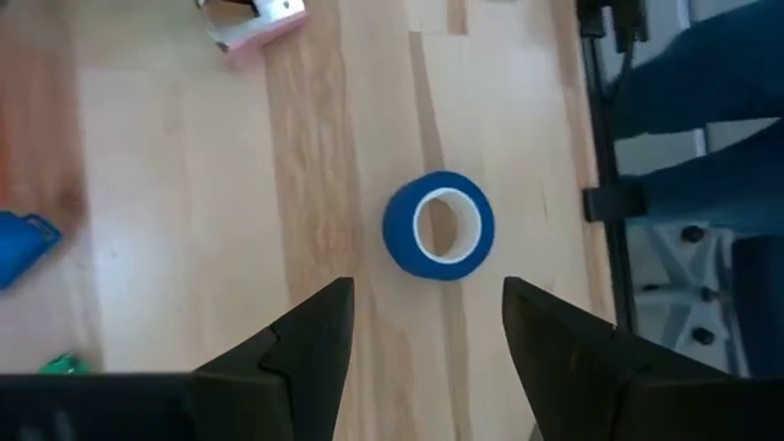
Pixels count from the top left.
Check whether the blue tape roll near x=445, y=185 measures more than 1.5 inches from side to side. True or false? true
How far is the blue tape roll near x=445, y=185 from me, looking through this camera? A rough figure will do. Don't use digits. nine inches
